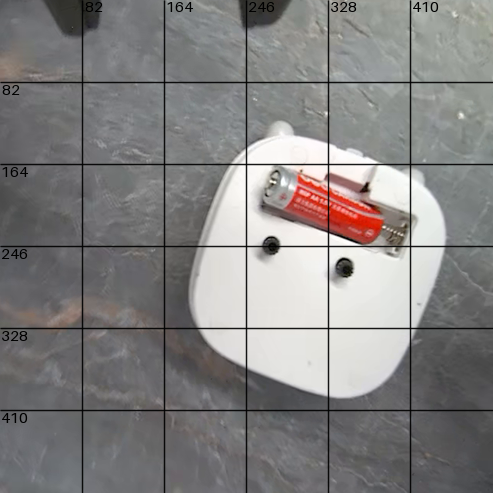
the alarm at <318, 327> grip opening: 9 cm
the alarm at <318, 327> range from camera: 20 cm
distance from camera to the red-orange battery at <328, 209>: 19 cm
